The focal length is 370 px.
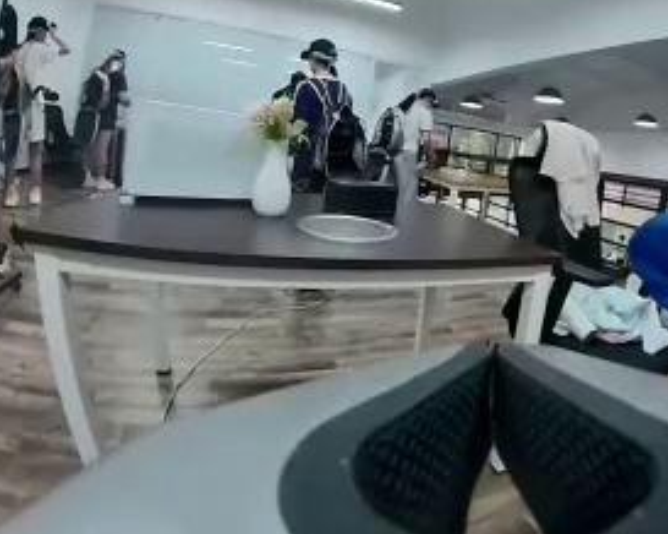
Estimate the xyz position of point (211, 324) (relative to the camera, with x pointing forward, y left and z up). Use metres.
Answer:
(2.100, 0.638, -0.306)

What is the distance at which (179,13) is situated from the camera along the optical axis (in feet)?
15.676

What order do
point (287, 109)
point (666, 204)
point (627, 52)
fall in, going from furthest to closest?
point (627, 52) → point (666, 204) → point (287, 109)

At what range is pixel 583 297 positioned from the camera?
3.571ft

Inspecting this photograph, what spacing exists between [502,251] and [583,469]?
0.914m

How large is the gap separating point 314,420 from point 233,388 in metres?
1.646

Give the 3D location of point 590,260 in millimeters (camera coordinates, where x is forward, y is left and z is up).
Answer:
(1230, -981, -26)

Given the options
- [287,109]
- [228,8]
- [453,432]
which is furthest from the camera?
[228,8]

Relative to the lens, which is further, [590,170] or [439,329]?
[439,329]

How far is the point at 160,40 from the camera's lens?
4.744m

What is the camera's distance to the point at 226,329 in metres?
2.066

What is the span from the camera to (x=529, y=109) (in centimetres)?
502.6

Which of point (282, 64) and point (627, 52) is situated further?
point (282, 64)

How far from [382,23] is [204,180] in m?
5.433

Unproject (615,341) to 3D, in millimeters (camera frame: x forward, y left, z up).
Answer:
(988, -863, -301)

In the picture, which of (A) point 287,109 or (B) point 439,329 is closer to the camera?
(A) point 287,109

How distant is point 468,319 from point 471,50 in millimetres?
4155

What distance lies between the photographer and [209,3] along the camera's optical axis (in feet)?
15.642

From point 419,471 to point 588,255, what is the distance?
4.855 feet

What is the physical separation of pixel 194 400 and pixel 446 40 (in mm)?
5786

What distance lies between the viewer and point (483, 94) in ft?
17.460

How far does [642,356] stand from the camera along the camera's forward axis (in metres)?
0.909

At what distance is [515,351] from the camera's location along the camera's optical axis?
0.321ft
